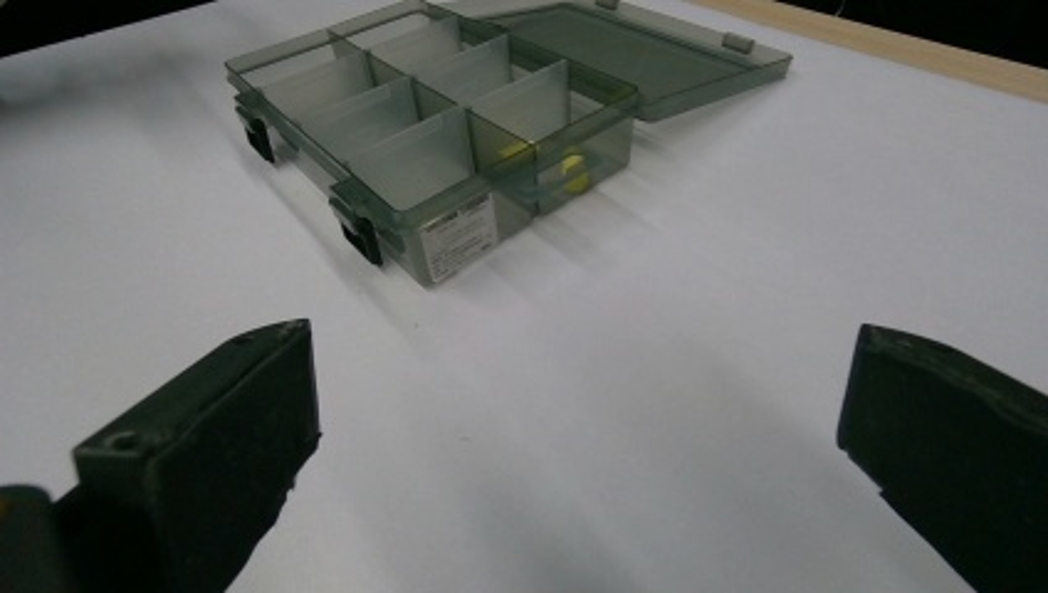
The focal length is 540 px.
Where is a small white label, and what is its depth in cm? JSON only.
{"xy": [460, 238], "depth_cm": 22.1}
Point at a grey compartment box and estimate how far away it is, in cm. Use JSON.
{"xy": [456, 107], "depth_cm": 24.3}
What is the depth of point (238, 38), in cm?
44.9
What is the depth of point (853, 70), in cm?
32.5
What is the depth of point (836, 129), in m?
0.282
